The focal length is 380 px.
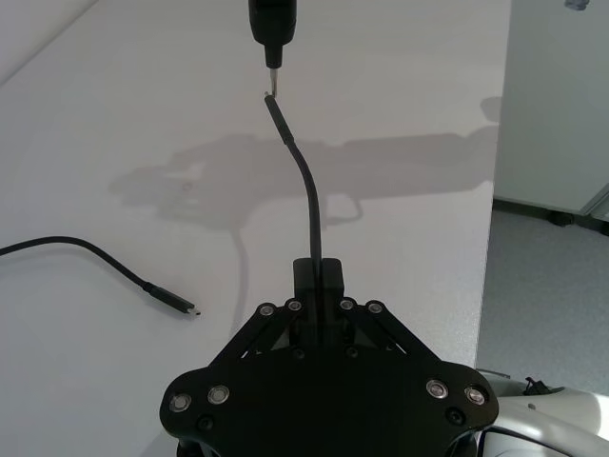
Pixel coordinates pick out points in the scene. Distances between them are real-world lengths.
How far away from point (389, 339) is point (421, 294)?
0.134 meters

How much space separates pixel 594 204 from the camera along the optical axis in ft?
5.237

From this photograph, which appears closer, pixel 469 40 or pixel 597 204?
pixel 469 40

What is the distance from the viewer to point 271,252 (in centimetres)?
27.8

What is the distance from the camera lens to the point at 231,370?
0.109 metres

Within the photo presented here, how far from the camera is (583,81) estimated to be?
1.206m

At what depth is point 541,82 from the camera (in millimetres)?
1245

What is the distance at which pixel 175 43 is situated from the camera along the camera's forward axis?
463mm

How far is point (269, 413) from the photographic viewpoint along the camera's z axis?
9.7cm

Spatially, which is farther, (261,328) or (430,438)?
(261,328)

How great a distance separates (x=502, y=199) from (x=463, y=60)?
1455 millimetres

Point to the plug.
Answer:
[271,104]

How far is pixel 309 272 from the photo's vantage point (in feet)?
0.536

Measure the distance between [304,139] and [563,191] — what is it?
5.425 feet

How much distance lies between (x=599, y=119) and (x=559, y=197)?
409mm

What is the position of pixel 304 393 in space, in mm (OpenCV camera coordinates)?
(0, 45, 102)

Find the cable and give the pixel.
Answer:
[313, 198]

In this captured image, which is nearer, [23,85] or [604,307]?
[23,85]

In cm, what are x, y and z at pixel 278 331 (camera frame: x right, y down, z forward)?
(-0.9, 3.8, 14.0)
